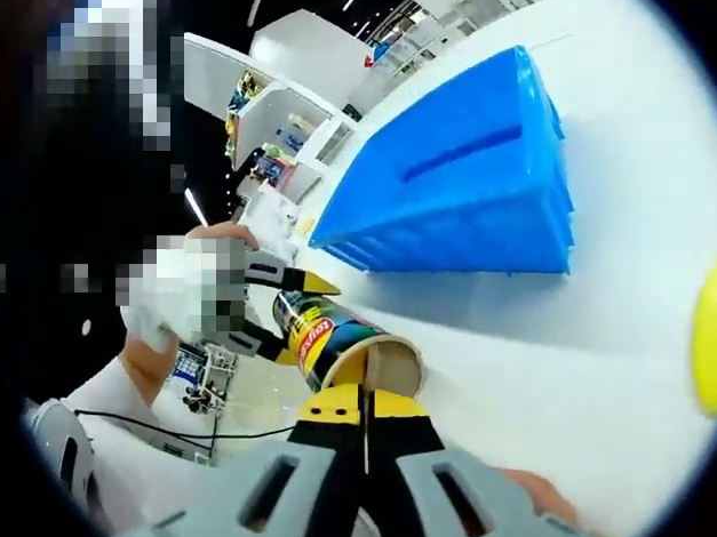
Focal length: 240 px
**Question:** From the camera, how far is the container located at (341, 349)?
[A] 6.2 cm
[B] 1.9 cm
[C] 3.4 cm
[D] 11.2 cm
**Answer:** D

**Question:** From the camera, how far is the point at (299, 448)?
[A] 10.3 cm
[B] 5.6 cm
**Answer:** B

**Question:** From the camera, how far is the point at (339, 434)?
[A] 1.6 cm
[B] 13.6 cm
[C] 6.7 cm
[D] 3.3 cm
**Answer:** C

**Question:** From the camera, how far is the point at (341, 69)?
[A] 199.7 cm
[B] 328.4 cm
**Answer:** A

**Question:** From the camera, how far is the point at (408, 263)?
[A] 32.3 cm
[B] 18.2 cm
**Answer:** B

